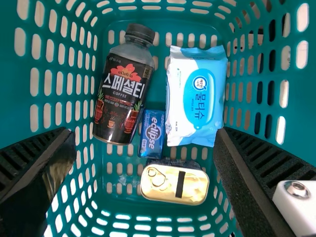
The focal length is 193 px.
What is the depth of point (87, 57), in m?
0.264
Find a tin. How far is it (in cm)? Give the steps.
Location: (168, 185)
Opposite edges: (141, 177), (208, 185)
Apparent size = √((208 − 141)² + (185 − 177)²) = 67 px
Real size ≈ 10.0 cm
Depth = focal length × real size ÷ apparent size = 193 × 10.0 ÷ 67 = 28.8 cm
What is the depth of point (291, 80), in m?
0.165
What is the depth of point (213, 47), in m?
0.281
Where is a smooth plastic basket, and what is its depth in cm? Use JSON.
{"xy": [10, 113], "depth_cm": 15.1}
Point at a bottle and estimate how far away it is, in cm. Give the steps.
Location: (120, 100)
Opposite edges: (109, 143), (140, 24)
Apparent size = √((140 − 109)² + (143 − 24)²) = 123 px
Real size ≈ 16.4 cm
Depth = focal length × real size ÷ apparent size = 193 × 16.4 ÷ 123 = 25.7 cm
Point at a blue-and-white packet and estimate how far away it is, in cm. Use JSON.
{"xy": [197, 98], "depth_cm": 26.6}
